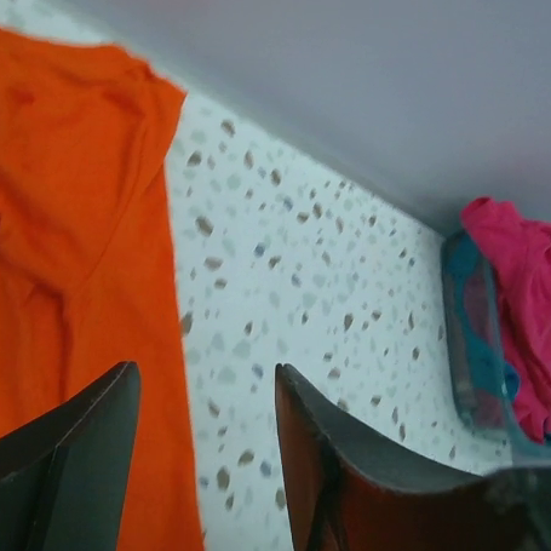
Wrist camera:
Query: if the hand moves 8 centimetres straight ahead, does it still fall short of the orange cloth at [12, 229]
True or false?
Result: true
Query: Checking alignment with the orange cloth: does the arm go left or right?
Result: left
